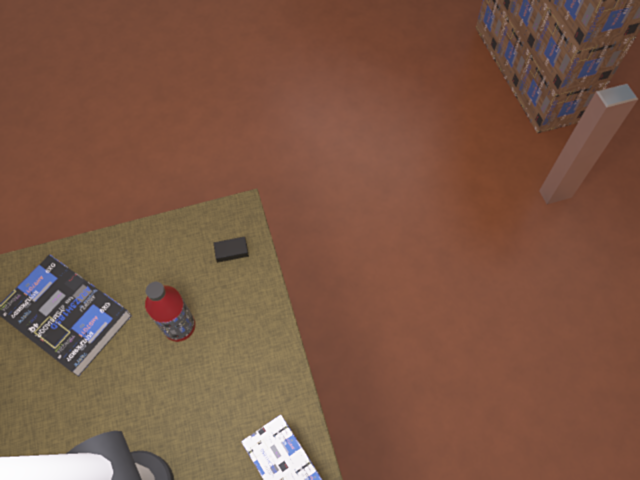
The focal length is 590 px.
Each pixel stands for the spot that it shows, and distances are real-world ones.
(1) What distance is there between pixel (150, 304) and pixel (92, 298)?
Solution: 20.1 centimeters
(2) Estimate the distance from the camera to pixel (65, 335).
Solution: 110.6 centimeters
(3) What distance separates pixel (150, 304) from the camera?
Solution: 100.5 centimeters
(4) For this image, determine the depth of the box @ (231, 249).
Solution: 119.5 centimeters
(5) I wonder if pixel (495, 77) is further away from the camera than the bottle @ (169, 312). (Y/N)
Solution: Y
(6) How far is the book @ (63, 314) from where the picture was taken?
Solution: 112.6 centimeters
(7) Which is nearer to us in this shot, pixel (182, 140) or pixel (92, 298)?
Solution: pixel (92, 298)
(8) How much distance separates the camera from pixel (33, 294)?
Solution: 114.6 centimeters
